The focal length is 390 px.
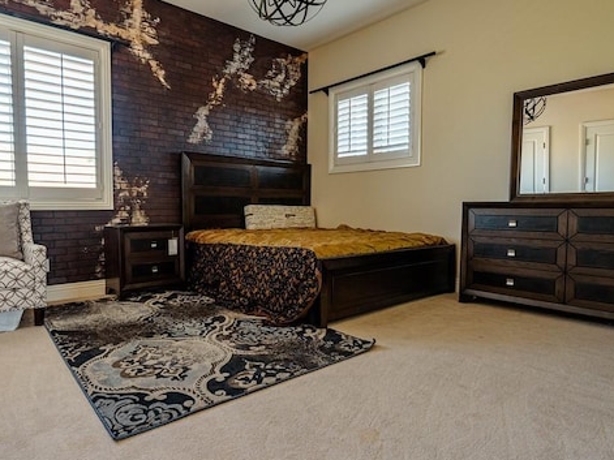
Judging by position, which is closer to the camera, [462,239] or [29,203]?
[29,203]

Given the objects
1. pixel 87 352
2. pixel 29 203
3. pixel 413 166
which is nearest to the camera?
pixel 87 352

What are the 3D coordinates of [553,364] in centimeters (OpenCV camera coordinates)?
(136, 75, 236)

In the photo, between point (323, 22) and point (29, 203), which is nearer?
point (29, 203)

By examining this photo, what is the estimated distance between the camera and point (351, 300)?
3.12 m

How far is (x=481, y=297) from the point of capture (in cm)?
376

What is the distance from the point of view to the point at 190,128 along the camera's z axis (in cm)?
449

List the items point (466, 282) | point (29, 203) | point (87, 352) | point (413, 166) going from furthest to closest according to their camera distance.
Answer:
point (413, 166), point (466, 282), point (29, 203), point (87, 352)

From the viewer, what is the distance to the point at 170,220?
4.34 meters

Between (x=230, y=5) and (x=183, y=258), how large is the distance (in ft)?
9.43

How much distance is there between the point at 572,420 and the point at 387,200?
3304 millimetres

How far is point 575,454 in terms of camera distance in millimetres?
1511

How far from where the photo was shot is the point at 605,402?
1922 millimetres

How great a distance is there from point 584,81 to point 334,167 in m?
2.73

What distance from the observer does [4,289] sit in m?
2.46

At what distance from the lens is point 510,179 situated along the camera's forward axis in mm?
3884

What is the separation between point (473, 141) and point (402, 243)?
1.41m

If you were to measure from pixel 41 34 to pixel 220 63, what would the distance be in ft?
6.45

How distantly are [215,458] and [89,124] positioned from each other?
3.50 m

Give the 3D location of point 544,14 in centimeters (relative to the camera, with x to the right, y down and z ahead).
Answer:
(209, -192, 373)

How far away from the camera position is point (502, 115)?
3987 mm

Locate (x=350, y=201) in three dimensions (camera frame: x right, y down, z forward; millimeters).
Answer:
(540, -379, 5230)

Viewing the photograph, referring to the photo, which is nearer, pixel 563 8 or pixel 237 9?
pixel 563 8
